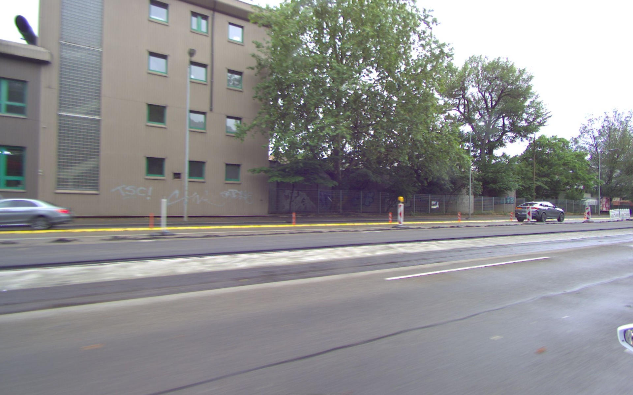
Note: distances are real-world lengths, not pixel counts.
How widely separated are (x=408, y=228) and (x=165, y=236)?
10100 mm

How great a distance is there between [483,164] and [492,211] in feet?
21.2

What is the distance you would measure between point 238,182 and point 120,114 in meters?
9.30

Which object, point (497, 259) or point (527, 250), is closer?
point (497, 259)

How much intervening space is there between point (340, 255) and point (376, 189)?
28.6m

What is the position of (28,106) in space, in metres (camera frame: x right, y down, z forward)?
(-17.82, -5.54, 19.91)

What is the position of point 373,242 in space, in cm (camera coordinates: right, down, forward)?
(186, 139, 1117)

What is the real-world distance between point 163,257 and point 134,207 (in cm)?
1760

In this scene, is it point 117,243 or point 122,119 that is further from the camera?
point 122,119

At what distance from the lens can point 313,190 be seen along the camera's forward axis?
33.6 m

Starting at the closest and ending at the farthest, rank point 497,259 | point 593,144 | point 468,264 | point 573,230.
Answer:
point 468,264, point 497,259, point 573,230, point 593,144

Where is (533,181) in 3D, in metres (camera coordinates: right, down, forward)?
(32.55, -2.69, 49.24)

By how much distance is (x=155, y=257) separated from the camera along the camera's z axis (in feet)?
25.5

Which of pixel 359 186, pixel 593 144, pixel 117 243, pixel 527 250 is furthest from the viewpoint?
pixel 593 144

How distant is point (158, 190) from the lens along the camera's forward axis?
925 inches

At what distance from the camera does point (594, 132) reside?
64772 millimetres

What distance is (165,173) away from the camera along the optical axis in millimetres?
23779

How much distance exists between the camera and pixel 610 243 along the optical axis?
11.9 m

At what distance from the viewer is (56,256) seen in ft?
23.6

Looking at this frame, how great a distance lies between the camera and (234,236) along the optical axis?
10669mm

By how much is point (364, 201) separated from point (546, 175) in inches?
1296

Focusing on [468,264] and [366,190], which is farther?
[366,190]

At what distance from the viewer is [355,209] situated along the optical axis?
33880 millimetres
